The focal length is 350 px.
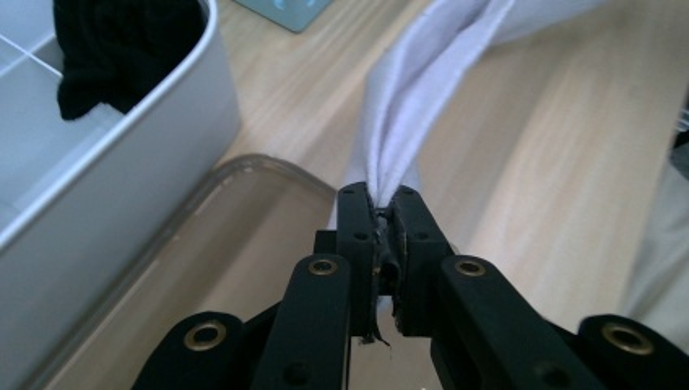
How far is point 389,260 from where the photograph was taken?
0.279 feet

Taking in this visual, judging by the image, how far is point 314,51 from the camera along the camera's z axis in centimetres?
23.5

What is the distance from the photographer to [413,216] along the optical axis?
0.089m

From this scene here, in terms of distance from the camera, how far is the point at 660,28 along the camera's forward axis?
262 millimetres

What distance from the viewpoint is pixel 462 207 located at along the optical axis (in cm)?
19.9

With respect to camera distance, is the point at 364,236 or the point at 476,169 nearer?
the point at 364,236

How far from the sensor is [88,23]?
13.3 centimetres

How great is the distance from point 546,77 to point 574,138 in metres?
0.049

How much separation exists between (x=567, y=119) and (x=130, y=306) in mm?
274

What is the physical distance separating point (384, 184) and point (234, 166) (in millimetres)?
120

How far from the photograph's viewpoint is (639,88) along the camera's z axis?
0.787 feet

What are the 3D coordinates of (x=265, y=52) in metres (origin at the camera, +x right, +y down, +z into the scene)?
(-0.052, -0.094, 0.233)

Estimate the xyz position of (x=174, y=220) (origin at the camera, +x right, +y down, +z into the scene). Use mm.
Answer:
(-88, 13, 182)

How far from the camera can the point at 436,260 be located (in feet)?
0.253

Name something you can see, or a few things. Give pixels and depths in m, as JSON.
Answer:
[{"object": "white sock", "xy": [423, 73], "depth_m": 0.124}]

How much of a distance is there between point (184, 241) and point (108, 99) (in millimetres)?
76

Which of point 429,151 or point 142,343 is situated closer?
point 142,343

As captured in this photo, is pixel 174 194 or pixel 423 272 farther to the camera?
pixel 174 194
